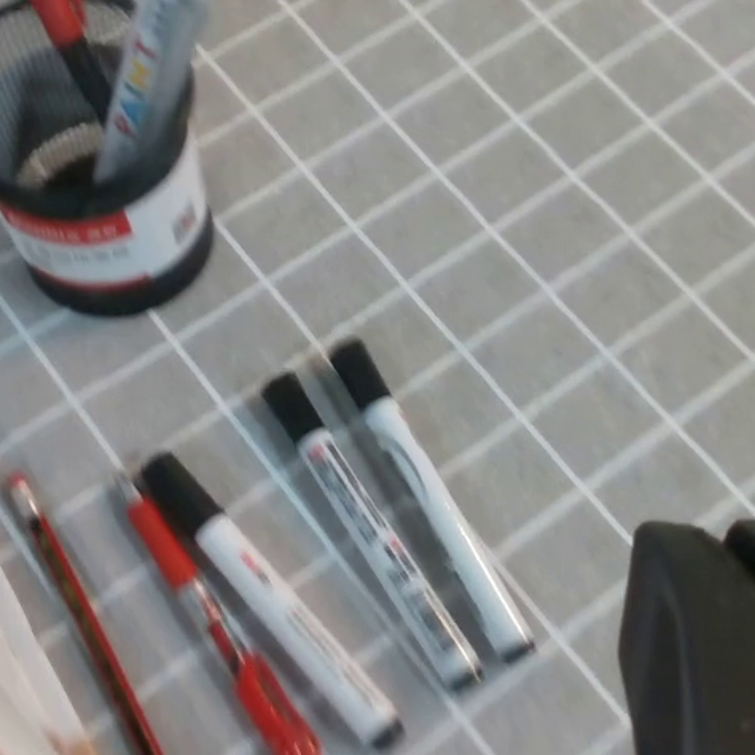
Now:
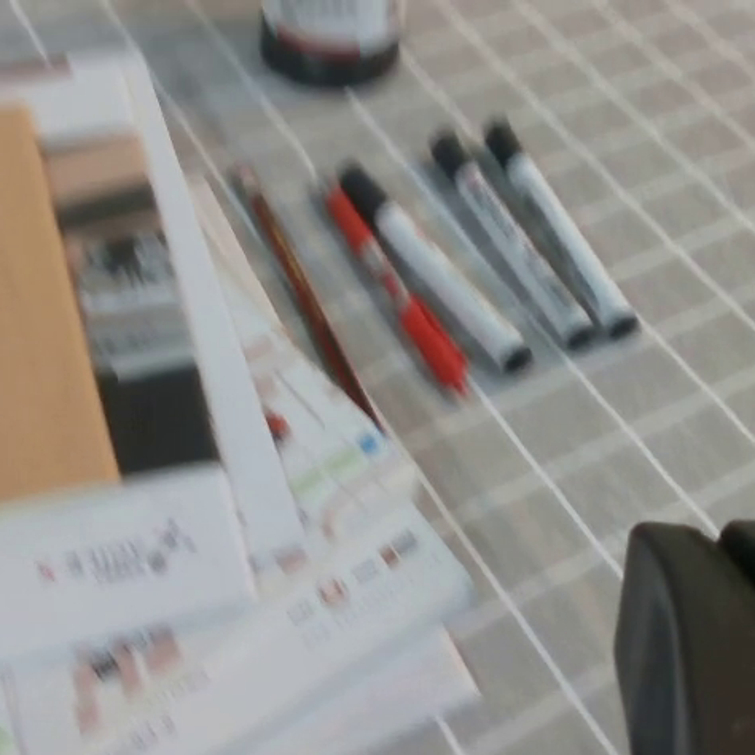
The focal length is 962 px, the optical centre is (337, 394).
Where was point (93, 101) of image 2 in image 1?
out of view
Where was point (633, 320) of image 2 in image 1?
[530, 645]
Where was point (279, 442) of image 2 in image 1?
out of view
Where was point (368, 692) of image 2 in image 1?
out of view
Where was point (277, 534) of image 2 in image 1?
out of view
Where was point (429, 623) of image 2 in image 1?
out of view
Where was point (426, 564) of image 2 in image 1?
out of view
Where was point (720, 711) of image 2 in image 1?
on the gripper
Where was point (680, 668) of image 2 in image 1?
on the gripper
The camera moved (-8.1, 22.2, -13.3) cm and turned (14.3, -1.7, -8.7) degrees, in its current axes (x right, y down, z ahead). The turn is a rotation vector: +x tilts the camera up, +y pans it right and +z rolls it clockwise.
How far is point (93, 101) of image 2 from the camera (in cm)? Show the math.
Match in image 1: out of view, so can't triangulate
Estimated depth ≈ 47.2 cm
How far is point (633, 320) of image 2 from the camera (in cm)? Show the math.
Match in image 1: (530, 645)
Lens distortion: small
With the camera's turn undone = (530, 645) rotated by (-14.3, 1.7, 8.7) degrees = (518, 961)
Disparity in y = 961 - 320 = 641 px
Pixels from centre = 961 - 394 = 567 px
Depth = (focal length × move down - pixels from centre × move ahead) / disparity = (962 × 22.2 - 567 × (-13.3)) / 641 = (21356.4 - (-7541.1)) / 641 = 28897.5 / 641 = 45.1 cm
